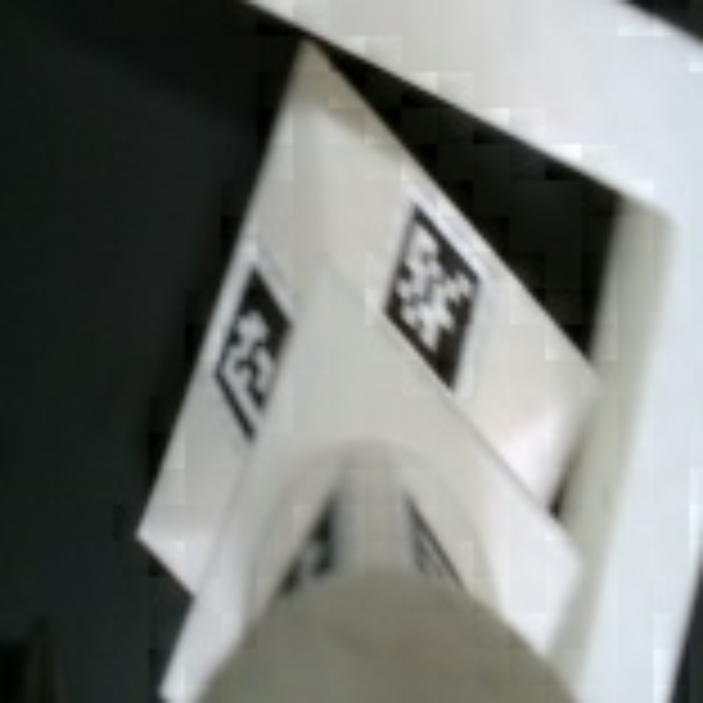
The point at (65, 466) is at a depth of 192 millimetres.
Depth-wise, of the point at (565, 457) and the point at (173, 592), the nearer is the point at (565, 457).
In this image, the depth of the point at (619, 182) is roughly 155 millimetres.
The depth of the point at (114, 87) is 179 millimetres.
